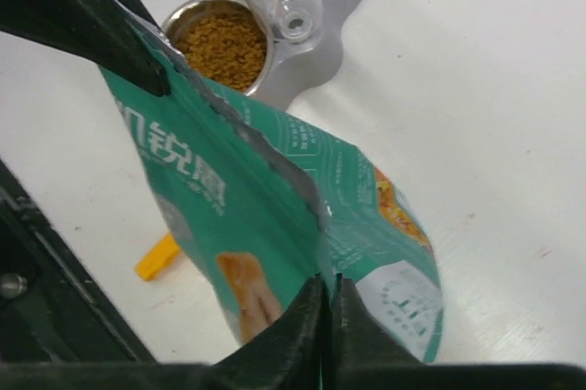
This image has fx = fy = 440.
The axial distance from the jaws to the teal bag at x=271, y=203 is 2 centimetres.
Horizontally, the teal bag at x=271, y=203 is offset from the gripper to the left.
